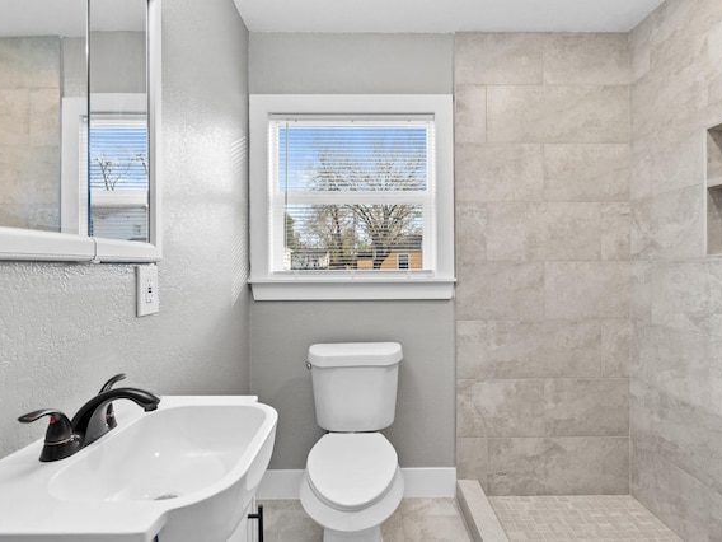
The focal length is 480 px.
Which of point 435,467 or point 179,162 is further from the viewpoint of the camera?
point 435,467

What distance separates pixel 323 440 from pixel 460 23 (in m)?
2.03

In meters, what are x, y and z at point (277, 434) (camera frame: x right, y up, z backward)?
(-0.42, -0.83, -2.43)

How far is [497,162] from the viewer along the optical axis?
2.35 metres

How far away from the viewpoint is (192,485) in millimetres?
1043

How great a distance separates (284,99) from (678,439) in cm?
236

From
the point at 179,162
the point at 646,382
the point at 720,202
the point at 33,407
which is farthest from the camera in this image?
the point at 646,382

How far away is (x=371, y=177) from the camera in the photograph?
2.41 metres

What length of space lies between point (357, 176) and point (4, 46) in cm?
174

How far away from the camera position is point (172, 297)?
1468mm

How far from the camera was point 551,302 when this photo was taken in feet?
7.73

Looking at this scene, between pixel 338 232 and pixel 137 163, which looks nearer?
pixel 137 163

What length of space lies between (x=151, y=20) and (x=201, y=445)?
1133 mm

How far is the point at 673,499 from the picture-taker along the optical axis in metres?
2.01

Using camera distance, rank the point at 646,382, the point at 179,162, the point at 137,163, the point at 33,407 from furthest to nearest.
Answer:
the point at 646,382, the point at 179,162, the point at 137,163, the point at 33,407

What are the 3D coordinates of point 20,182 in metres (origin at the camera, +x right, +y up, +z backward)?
(-0.56, 0.14, -0.79)

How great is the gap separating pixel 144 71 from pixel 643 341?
2314 mm

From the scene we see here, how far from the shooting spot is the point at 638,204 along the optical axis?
226 cm

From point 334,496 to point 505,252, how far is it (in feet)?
4.54

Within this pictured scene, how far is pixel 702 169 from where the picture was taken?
6.02ft

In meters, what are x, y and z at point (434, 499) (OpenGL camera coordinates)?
(0.36, -1.14, -2.35)

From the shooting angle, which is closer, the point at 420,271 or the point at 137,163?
the point at 137,163

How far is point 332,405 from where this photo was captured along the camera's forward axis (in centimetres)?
216
